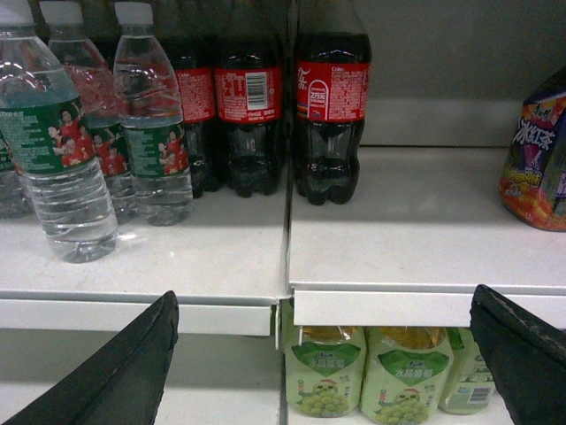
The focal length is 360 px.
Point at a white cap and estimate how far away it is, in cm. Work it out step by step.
Position in the image: (128, 17)
Edges: (116, 13), (152, 13)
Apparent size = 152 - 116 = 36 px
Real size: about 3.0 cm
Distance = focal length * real size / apparent size = 360 * 3.0 / 36 = 30.0 cm
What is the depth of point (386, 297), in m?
0.30
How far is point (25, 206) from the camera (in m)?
0.41
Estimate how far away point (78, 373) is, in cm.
6.9
